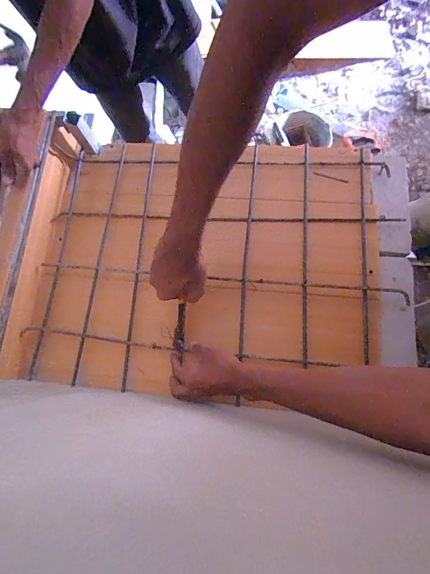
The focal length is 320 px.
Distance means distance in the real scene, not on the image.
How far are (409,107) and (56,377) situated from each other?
6.233ft

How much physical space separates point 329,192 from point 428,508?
0.54 m

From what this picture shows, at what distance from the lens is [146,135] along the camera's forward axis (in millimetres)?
1177

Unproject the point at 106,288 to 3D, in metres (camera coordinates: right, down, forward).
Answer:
(-0.224, 0.003, 0.661)

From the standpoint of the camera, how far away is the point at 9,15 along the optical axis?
0.88 metres

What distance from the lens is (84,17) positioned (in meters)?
0.59

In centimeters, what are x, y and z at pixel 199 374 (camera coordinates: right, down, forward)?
(-2.6, 14.6, 53.5)

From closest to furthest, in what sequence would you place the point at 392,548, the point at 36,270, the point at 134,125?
the point at 392,548, the point at 36,270, the point at 134,125

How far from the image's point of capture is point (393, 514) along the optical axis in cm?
27.3

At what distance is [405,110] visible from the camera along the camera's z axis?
1567 millimetres

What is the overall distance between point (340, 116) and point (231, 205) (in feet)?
4.16

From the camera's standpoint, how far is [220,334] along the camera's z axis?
630 millimetres

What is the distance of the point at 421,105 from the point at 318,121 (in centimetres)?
58.3

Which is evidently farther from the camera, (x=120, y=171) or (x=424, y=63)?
(x=424, y=63)

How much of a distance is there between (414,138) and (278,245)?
134.6cm

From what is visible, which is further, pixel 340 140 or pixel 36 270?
pixel 340 140

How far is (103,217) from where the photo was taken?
71.1cm

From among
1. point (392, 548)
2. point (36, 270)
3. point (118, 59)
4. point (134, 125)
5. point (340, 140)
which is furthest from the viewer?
point (340, 140)

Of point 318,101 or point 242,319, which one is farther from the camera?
point 318,101

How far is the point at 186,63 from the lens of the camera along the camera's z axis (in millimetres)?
879

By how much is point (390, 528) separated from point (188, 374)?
0.35m

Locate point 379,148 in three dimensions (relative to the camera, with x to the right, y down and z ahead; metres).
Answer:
(0.773, -0.652, 1.507)

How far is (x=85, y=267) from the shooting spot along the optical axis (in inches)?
25.95
